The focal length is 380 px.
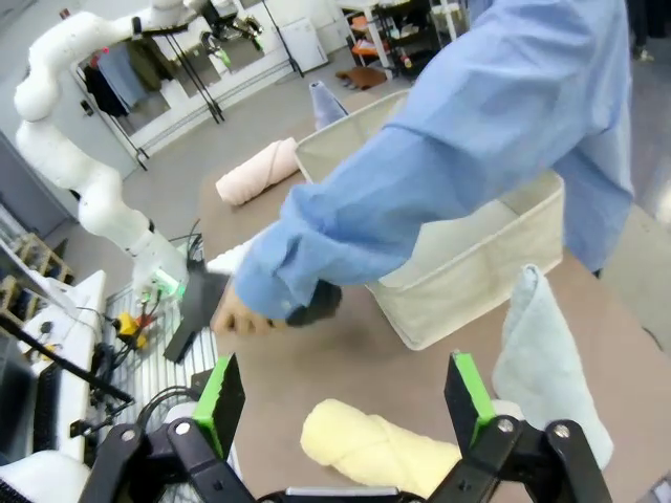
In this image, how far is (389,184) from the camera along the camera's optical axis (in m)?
0.331

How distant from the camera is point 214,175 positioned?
1098 mm

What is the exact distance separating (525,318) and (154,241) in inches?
36.74

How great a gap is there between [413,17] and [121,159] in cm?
364.4

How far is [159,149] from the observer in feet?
14.033

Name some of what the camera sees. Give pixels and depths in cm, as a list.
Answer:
- yellow rolled towel (373, 452): 37.8 cm
- pale teal cone towel (546, 367): 31.5 cm

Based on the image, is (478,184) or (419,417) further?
(419,417)

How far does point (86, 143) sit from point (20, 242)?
1.594 m

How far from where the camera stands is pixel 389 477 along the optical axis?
1.181 feet

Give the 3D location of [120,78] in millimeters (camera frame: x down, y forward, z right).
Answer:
(-1986, 3337, -2364)

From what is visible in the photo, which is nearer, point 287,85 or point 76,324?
point 76,324

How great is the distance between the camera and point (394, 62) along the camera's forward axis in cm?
293.4

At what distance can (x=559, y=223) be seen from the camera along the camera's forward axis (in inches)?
17.51

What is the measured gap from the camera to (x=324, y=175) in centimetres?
79.2

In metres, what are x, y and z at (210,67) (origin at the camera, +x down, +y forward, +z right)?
(-2.262, 3.902, -1.485)

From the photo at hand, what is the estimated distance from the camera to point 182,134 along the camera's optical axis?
14.056 ft

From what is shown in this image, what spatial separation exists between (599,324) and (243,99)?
4588mm

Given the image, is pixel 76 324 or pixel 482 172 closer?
pixel 482 172
